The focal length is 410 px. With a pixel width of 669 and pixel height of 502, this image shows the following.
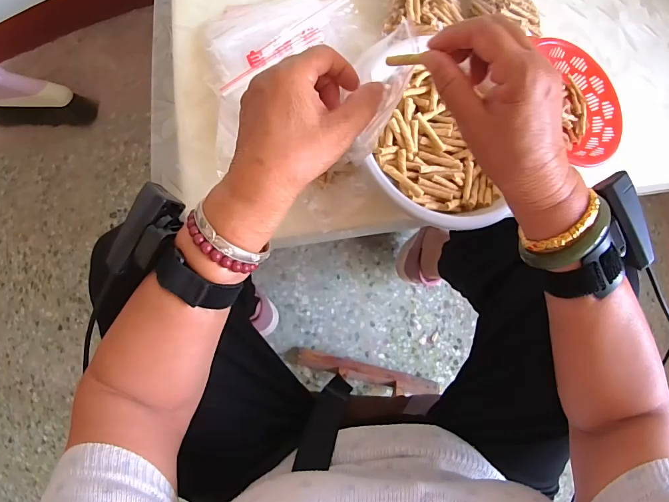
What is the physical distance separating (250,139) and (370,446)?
0.927 ft

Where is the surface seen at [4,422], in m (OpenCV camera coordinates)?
(-0.885, 0.479, 0.768)

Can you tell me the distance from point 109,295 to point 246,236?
0.426 feet

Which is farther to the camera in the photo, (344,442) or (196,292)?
(344,442)

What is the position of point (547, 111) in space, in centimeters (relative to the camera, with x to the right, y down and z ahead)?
(12.1, -7.7, 19.9)

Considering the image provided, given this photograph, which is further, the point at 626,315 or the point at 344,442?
the point at 344,442

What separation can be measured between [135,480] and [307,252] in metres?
0.670

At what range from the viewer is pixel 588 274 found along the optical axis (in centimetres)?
22.5

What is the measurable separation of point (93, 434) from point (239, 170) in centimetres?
21.6

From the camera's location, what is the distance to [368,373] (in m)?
0.822

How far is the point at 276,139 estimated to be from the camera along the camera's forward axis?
0.234 meters

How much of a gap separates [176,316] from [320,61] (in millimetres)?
195

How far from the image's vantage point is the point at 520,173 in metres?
0.215

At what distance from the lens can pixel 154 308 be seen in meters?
0.261

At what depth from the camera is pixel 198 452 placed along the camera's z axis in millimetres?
357

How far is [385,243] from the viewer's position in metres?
0.869

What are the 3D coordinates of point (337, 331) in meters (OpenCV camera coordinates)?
(0.007, 0.168, 0.852)

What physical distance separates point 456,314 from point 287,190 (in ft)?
2.334

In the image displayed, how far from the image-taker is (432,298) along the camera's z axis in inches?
34.48

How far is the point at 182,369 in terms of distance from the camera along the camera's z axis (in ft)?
0.911
